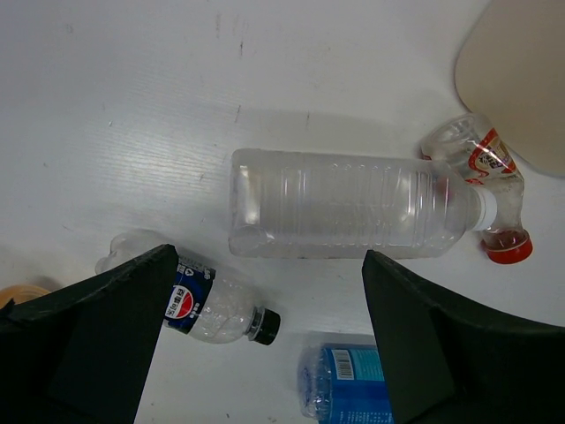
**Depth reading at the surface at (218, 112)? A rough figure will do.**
31cm.

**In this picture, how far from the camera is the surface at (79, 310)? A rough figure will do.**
8cm.

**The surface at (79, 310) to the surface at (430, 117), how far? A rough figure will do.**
34cm.

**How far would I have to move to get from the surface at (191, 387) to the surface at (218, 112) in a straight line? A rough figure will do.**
26cm.

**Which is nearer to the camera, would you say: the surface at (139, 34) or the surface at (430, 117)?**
The surface at (139, 34).

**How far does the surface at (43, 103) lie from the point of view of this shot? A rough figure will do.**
29cm.

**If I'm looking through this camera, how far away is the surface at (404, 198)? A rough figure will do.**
27cm.

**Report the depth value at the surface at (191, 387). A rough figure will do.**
33cm.

